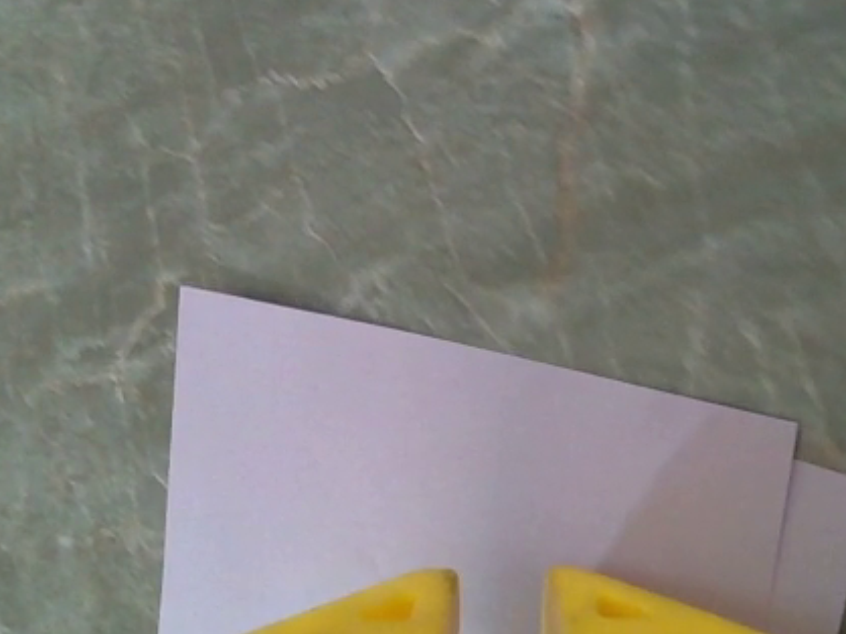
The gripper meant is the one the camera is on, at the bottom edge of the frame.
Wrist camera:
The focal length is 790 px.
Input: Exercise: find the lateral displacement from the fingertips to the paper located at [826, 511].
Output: 0.031 m to the right
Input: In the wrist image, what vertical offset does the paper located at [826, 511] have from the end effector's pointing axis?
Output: 0.021 m up
